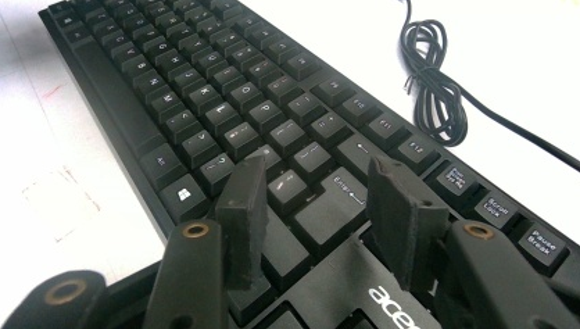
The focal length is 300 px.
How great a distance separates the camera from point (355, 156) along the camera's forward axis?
142 mm

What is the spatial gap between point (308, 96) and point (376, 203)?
0.300ft

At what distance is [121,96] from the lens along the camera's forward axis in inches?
6.90

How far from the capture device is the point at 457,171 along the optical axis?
135 millimetres

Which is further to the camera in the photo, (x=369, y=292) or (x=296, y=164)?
(x=296, y=164)

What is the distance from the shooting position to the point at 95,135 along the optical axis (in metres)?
0.182

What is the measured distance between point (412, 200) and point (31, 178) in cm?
19.6

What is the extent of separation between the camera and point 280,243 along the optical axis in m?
0.121

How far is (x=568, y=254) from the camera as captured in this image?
0.117 m

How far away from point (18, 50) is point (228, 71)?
18.3cm

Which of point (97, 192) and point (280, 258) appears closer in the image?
point (280, 258)

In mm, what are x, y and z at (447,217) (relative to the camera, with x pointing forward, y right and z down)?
(68, 36, 12)

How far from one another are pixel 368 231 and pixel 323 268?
2.5cm

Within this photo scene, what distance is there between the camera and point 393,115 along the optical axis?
0.158m

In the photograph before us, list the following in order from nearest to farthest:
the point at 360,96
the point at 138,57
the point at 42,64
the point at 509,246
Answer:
the point at 509,246, the point at 360,96, the point at 138,57, the point at 42,64

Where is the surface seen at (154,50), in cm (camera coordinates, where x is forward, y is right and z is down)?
(19.5, -8.8, -7.4)

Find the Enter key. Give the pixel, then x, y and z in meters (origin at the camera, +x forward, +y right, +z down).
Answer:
[337, 206], at (0.129, 0.020, 0.018)

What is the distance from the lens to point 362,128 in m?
0.154
